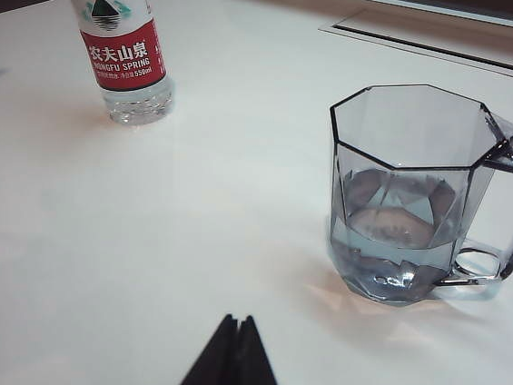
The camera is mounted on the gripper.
[INFO] required lateral move for the mug near (410, 192): right
[INFO] jaw tip to the bottle near (120, 38) distance: 12.7 inches
[INFO] the mug near (410, 192) distance along gripper axis: 3.6 inches
